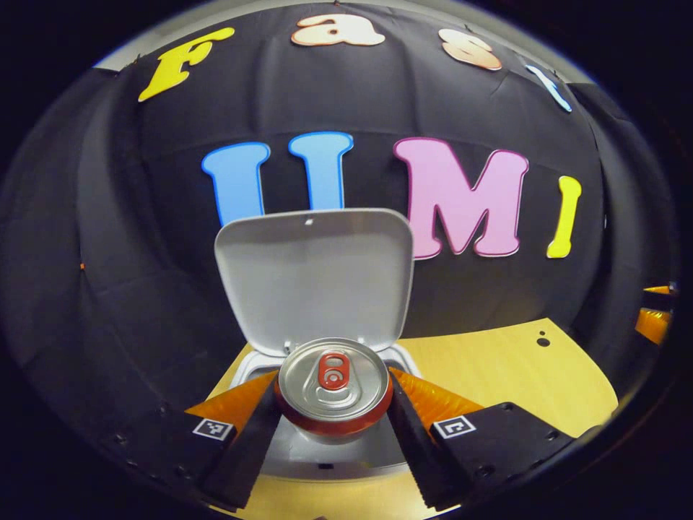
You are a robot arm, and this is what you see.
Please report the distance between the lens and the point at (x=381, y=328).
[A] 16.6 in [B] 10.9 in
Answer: [B]
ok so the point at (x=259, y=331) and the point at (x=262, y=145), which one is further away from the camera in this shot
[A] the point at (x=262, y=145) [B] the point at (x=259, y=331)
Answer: [A]
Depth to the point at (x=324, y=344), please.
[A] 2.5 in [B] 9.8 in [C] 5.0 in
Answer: [C]
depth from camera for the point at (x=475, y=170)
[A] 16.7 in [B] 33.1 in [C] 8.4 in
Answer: [A]
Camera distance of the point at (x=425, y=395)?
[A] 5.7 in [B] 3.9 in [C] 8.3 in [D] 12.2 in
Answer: [B]
